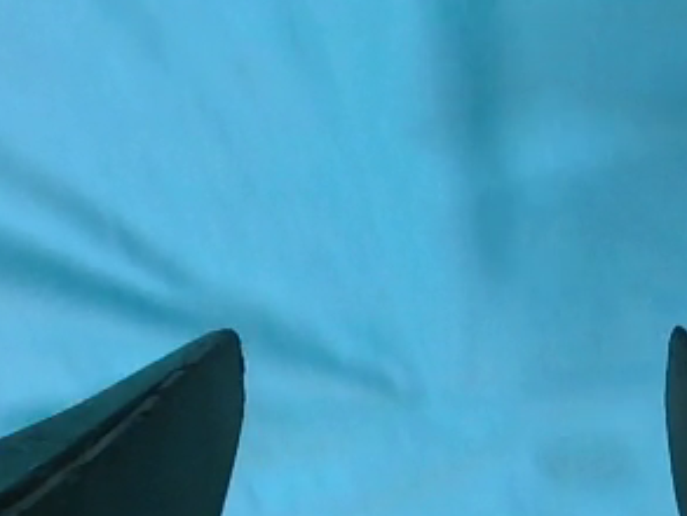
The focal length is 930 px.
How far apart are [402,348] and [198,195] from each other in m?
0.06

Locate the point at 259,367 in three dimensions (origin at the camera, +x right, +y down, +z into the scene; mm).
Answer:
(-22, 29, 250)

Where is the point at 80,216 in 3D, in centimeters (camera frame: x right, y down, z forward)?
(-6.7, -1.1, 25.1)

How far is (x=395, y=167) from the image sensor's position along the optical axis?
20.5 cm

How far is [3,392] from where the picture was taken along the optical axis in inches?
11.76

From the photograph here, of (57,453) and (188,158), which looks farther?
(188,158)

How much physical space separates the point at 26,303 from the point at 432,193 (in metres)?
0.13

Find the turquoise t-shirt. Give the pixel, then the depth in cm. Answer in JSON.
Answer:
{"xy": [465, 109], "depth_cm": 19.1}

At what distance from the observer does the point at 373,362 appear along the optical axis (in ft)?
0.77

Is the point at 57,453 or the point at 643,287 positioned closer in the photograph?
the point at 57,453

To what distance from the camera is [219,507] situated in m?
0.14

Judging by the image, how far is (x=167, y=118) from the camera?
225 mm

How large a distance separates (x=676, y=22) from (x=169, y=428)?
0.377ft

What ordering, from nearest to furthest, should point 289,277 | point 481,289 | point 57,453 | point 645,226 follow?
1. point 57,453
2. point 645,226
3. point 481,289
4. point 289,277

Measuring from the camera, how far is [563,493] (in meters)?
0.23

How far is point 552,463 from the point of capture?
0.23m

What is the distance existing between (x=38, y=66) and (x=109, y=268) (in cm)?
5.5

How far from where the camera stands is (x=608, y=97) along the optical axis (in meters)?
0.18
